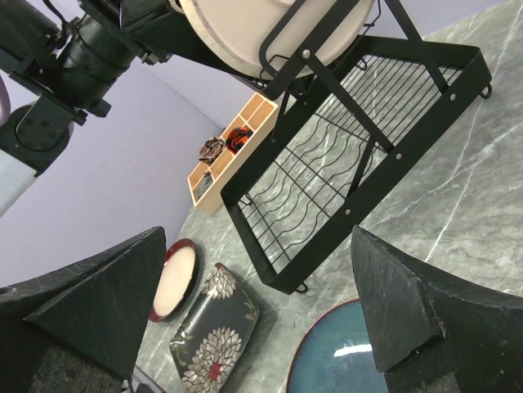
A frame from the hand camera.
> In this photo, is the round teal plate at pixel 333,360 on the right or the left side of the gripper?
right
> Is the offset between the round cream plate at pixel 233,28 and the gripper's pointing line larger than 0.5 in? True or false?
true
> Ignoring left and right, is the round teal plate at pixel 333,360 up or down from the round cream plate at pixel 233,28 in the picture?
down
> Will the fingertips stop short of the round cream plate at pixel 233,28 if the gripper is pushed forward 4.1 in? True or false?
true
